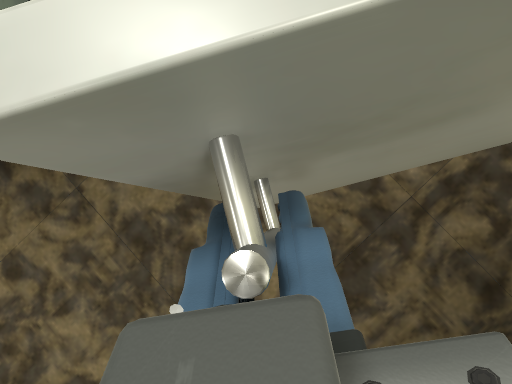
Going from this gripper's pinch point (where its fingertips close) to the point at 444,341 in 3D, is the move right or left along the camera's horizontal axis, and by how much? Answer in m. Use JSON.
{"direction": "right", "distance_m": 0.031}

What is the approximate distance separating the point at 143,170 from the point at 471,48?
0.100 m

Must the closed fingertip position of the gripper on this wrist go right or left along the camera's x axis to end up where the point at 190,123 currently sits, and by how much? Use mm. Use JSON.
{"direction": "left", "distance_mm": 19}

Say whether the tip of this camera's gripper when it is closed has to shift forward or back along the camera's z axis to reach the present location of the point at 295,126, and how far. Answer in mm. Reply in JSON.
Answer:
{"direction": "back", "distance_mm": 40}

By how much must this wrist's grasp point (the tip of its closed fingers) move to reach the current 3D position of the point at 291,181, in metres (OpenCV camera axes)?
(0.027, -0.023, 0.152)

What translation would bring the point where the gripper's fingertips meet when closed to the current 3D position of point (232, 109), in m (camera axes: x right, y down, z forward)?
(-0.008, -0.033, -0.072)

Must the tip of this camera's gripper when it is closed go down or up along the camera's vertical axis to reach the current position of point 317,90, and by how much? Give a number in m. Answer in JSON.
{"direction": "up", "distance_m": 0.038}

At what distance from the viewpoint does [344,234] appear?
0.742m

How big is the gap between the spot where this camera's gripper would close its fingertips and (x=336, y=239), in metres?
0.612

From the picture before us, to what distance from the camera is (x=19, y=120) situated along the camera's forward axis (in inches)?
2.47

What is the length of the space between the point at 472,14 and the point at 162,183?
0.126 metres

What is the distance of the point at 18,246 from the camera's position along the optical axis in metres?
0.811

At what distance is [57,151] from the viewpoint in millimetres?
83

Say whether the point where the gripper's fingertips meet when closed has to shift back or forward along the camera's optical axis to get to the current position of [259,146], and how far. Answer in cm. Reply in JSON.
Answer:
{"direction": "back", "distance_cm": 2.3}

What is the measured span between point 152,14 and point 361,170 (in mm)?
358

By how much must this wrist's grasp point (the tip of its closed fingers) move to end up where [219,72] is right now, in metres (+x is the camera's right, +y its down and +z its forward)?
(-0.009, -0.035, -0.094)

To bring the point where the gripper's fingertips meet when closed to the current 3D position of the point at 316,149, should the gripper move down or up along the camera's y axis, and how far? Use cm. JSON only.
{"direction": "up", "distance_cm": 3.4}

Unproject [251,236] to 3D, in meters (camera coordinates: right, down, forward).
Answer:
(-0.001, 0.013, 0.103)

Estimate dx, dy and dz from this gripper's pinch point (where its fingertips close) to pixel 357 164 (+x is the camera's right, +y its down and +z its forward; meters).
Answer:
(0.082, -0.037, 0.152)

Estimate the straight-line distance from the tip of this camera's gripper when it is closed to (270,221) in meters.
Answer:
0.073
